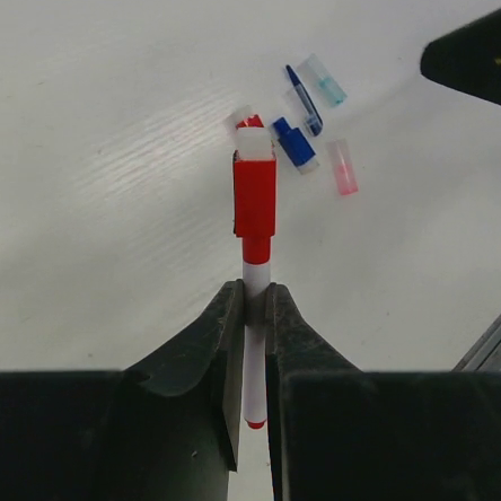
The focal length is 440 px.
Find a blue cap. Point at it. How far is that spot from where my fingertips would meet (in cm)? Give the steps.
Where the fingertips would meet: pixel (256, 290), depth ≈ 14.9 cm
Blue cap: pixel (291, 139), depth ≈ 28.5 cm
Forward = object depth - fingertip depth = 28.5 - 14.9 = 13.6 cm
Right of the fingertips ≈ 1.7 cm
Down from the fingertips ≈ -8.2 cm
Distance = sqrt(forward^2 + right^2 + down^2) = sqrt(13.6^2 + 1.7^2 + (-8.2)^2) = 16.0 cm
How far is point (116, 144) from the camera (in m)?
0.242
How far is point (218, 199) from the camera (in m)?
0.269
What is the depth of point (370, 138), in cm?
33.1
